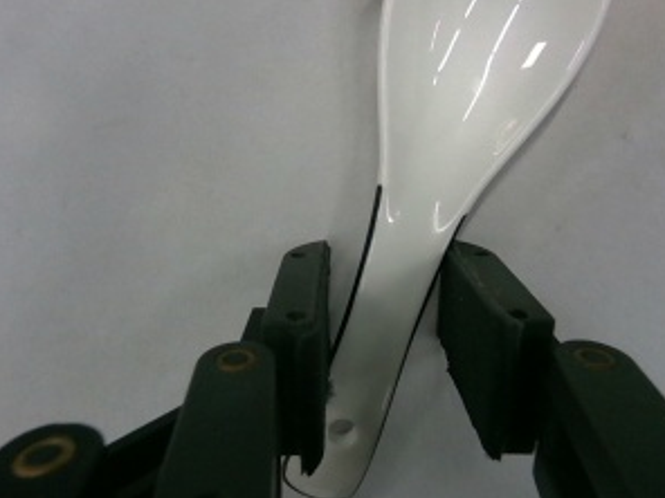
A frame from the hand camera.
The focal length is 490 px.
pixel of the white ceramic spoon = (477, 79)
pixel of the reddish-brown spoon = reddish-brown spoon not found
